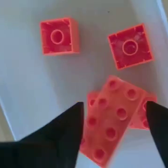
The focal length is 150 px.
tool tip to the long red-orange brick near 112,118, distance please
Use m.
About 0.014 m.

